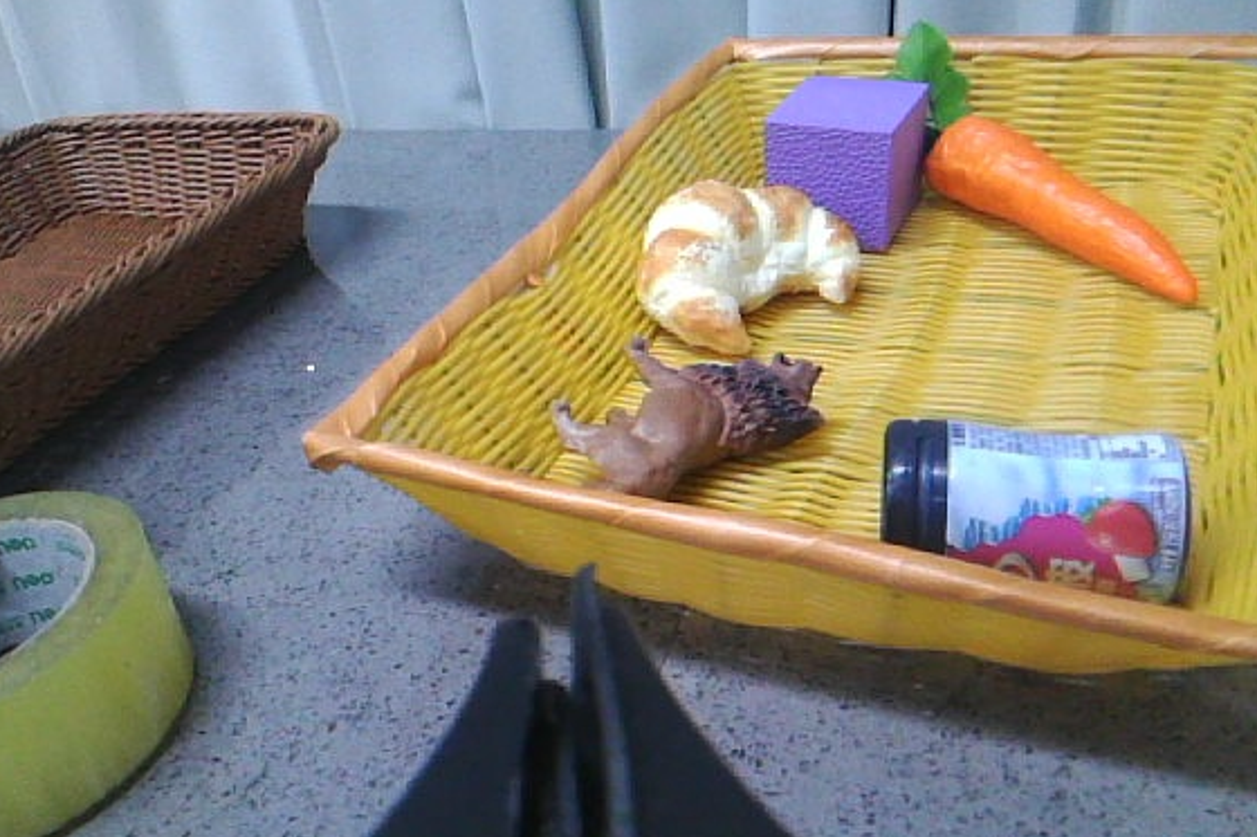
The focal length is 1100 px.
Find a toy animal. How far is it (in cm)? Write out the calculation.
Pixel: (687, 425)
Endpoints: (575, 451), (789, 358)
Span in the image = √((789 − 575)² + (451 − 358)²) = 233 px
True span ≈ 8.7 cm
Distance from the camera = focal length × true span ÷ span in the image = 1100 × 8.7 ÷ 233 = 41.1 cm
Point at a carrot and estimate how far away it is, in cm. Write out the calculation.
Pixel: (1058, 209)
Endpoints: (936, 141), (1189, 268)
Span in the image = √((1189 − 936)² + (268 − 141)²) = 283 px
True span ≈ 12.5 cm
Distance from the camera = focal length × true span ÷ span in the image = 1100 × 12.5 ÷ 283 = 48.6 cm
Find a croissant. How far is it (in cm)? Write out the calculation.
Pixel: (732, 254)
Endpoints: (641, 260), (858, 280)
Span in the image = √((858 − 641)² + (280 − 260)²) = 218 px
True span ≈ 9.5 cm
Distance from the camera = focal length × true span ÷ span in the image = 1100 × 9.5 ÷ 218 = 47.9 cm
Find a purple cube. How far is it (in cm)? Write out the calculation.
Pixel: (849, 153)
Endpoints: (766, 163), (923, 163)
Span in the image = 923 − 766 = 157 px
True span ≈ 7.7 cm
Distance from the camera = focal length × true span ÷ span in the image = 1100 × 7.7 ÷ 157 = 53.9 cm
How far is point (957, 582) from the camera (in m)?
0.263
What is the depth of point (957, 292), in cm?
48.9
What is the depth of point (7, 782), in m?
0.307
